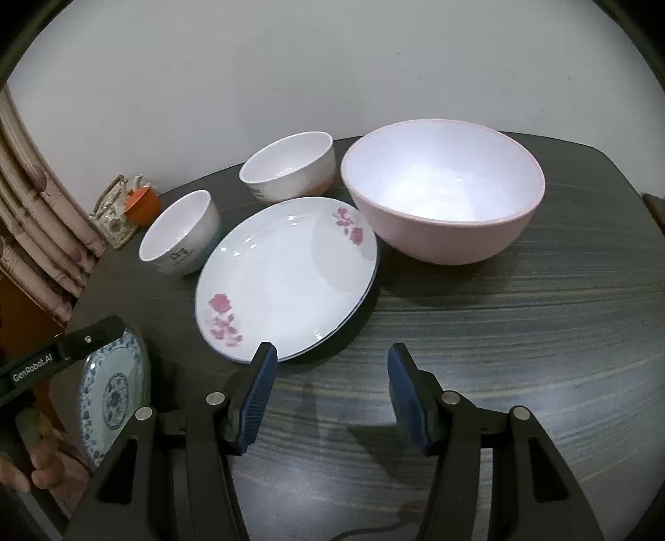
Q1. How far off is the dark wood-grain table at [520, 333] from whoever took this picture (inches)? Round it. Use a full sentence.
A1. The distance from the camera to the dark wood-grain table at [520, 333] is 6 inches.

Q2. please estimate depth for the pink bowl at [445, 192]
(in inches) Round it. Use a full sentence.
A2. The pink bowl at [445, 192] is at a depth of 9 inches.

Q3. Tell me how far into the scene the surface at [472, 214] sits, measured from the camera. (in inches) Round it. Use a full sentence.
A3. The z-distance from the camera to the surface at [472, 214] is 8 inches.

Q4. So how far away from us is the surface at [348, 385] in this picture (inches)? Round it. Use a full sentence.
A4. Judging by eye, the surface at [348, 385] is 7 inches from the camera.

Q5. What's the camera depth reading for the surface at [179, 389] (inches)? Round it. Use a full sentence.
A5. Seen from the camera, the surface at [179, 389] lies at a depth of 8 inches.

Q6. distance from camera to the surface at [223, 83] (inches)? Round it. Use a full sentence.
A6. The surface at [223, 83] has a depth from the camera of 12 inches.

